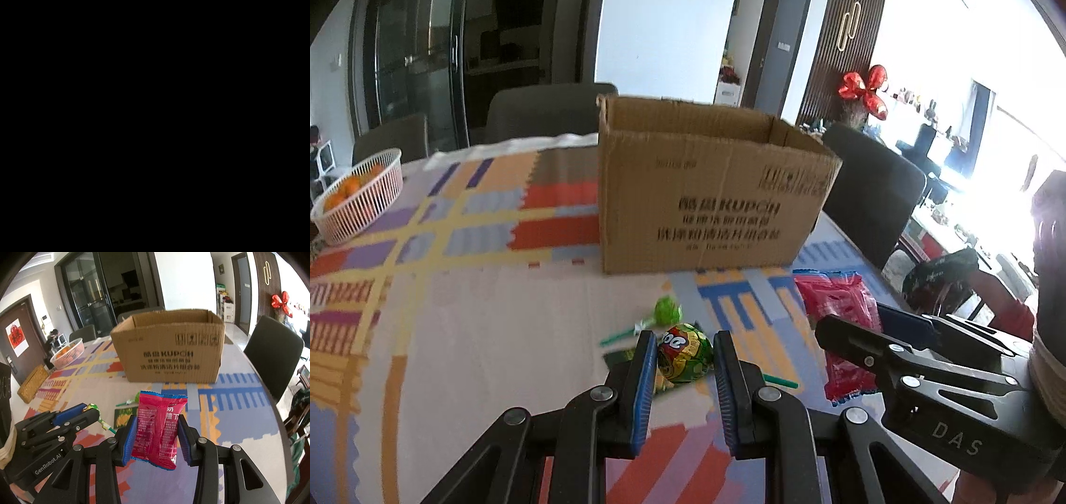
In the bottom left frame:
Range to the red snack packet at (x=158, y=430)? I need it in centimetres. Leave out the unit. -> 10.3
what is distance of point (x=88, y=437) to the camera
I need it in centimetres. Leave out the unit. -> 22.1
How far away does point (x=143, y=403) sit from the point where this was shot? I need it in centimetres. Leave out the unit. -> 12.1
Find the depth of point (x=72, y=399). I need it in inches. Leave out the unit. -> 12.6
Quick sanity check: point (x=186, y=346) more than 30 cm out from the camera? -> no
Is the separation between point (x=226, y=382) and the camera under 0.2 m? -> no
